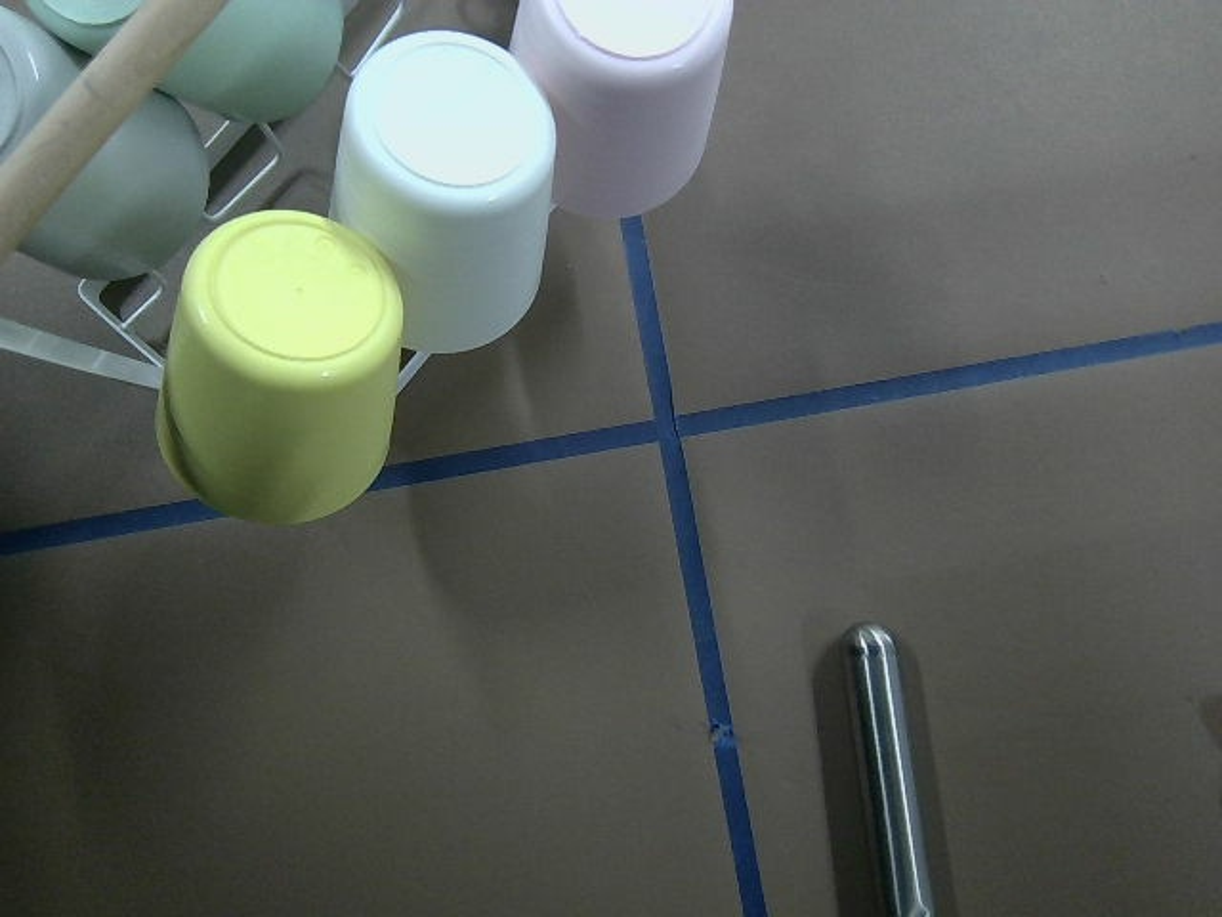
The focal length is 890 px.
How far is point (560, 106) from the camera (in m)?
0.257
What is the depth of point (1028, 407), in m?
0.394
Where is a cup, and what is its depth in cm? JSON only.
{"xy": [281, 362], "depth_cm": 23.0}
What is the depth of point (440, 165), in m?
0.236
